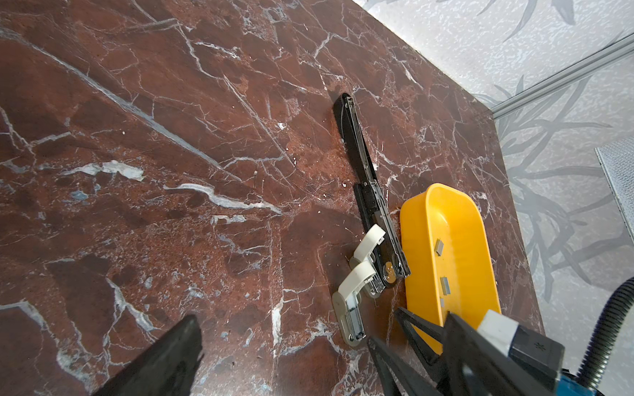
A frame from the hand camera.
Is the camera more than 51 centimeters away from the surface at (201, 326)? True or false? false
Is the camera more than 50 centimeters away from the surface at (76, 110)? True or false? false
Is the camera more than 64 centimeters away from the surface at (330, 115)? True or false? false
